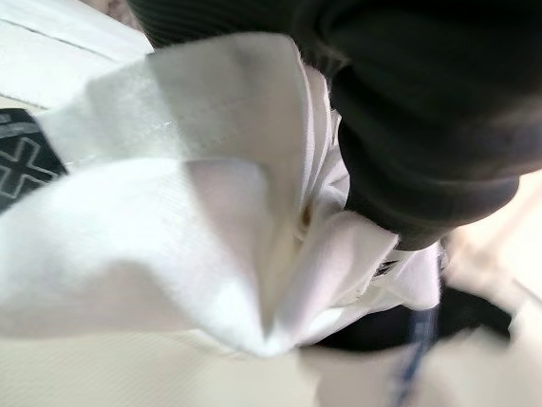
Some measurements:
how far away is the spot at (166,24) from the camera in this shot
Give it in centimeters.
Close to 7.3 cm.
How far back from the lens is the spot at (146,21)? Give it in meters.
It's roughly 0.076 m from the lens.
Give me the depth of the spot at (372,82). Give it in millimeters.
Looks like 61 mm.
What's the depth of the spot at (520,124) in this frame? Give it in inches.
2.3 in or so.
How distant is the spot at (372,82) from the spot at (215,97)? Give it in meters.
approx 0.037 m
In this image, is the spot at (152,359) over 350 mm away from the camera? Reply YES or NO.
NO.
